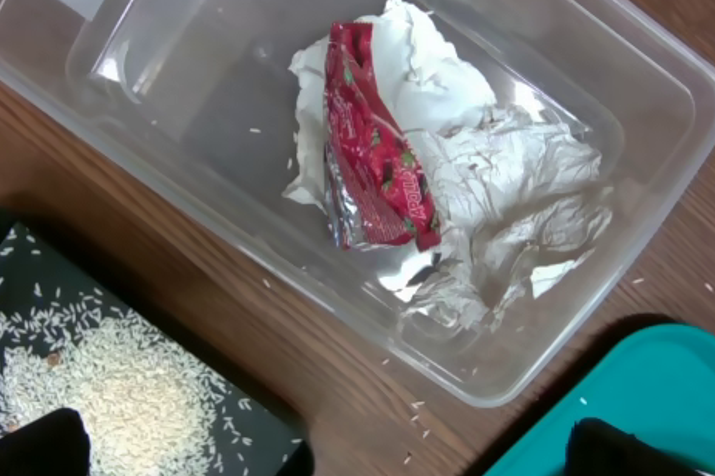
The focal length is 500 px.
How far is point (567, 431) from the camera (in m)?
0.340
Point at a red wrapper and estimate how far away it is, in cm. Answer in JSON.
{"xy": [380, 201], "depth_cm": 28.0}
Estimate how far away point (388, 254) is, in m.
0.324
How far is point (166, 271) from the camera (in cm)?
34.2
